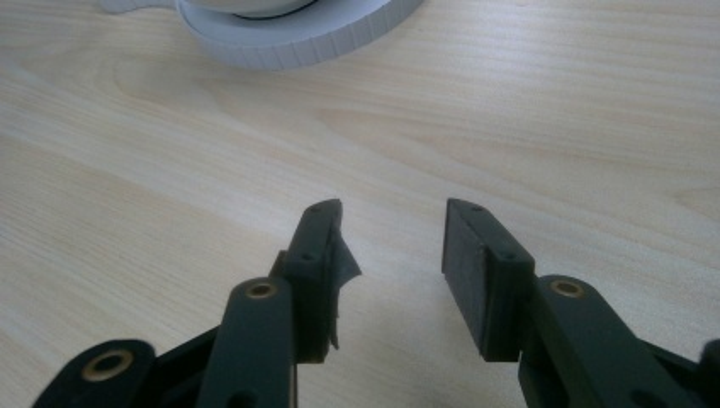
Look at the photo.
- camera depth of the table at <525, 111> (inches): 6.1
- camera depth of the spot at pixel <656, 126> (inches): 5.5
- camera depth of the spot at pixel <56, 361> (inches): 5.7
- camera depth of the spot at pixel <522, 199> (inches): 5.4
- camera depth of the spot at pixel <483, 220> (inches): 3.4
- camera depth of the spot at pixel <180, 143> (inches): 7.5
